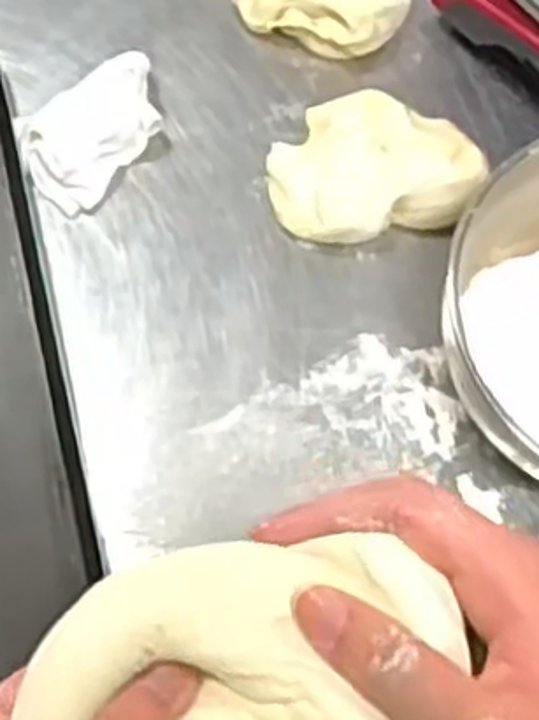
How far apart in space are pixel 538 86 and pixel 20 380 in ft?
1.384

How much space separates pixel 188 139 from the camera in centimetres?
77.4

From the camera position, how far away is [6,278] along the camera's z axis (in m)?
0.722

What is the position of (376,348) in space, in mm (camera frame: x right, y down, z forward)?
(71, -8, 738)

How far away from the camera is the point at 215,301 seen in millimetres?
739

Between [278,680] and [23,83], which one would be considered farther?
[23,83]

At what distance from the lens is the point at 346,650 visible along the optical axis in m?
0.306

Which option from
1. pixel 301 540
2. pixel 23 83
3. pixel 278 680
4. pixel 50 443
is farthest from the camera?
pixel 23 83

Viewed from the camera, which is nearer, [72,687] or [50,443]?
[72,687]

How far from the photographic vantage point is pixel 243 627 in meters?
0.318

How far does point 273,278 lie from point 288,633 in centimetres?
45.0

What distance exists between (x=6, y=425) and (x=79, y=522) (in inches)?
3.10

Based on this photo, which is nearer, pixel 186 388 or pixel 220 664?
pixel 220 664

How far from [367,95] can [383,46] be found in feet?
0.221

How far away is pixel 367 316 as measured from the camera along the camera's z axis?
29.38 inches

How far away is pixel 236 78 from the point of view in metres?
0.792

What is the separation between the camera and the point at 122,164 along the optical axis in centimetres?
75.5

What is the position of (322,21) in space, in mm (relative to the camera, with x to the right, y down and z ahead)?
(38, -244, 775)

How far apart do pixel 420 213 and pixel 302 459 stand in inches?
7.32

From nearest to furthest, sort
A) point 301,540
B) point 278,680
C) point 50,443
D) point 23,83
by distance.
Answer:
point 278,680 → point 301,540 → point 50,443 → point 23,83

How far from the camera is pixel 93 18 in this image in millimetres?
799

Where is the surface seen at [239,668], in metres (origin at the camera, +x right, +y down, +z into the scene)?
(-0.009, 0.085, 0.311)

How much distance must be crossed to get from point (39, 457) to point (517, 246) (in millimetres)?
339
